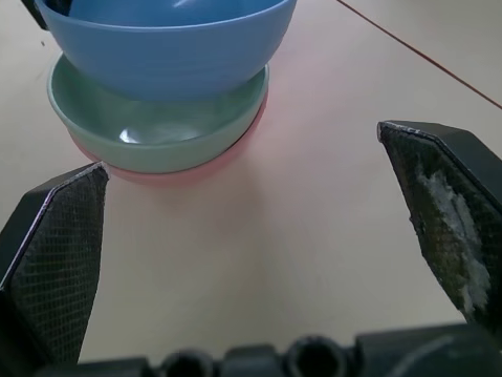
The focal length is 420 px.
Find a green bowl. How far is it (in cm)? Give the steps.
Location: (160, 131)
Opposite edges: (54, 112), (253, 121)
Span in pixels = √((253 − 54)² + (121 − 112)²) = 199 px
True span ≈ 10.8 cm
Depth = focal length × true span ÷ span in pixels = 420 × 10.8 ÷ 199 = 22.8 cm
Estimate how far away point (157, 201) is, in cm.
25.7
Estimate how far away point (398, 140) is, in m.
0.092
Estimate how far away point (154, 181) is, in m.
0.263
